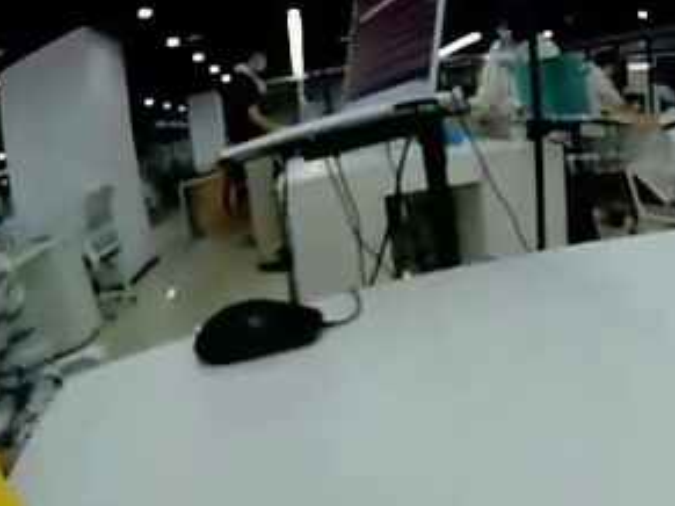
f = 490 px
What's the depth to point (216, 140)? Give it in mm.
5595

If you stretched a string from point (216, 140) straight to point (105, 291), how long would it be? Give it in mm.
2546

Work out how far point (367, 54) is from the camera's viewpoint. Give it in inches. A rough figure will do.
29

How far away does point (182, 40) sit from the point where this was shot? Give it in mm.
5118

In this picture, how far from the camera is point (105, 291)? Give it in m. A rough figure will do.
3.61

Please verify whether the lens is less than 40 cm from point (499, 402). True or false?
true

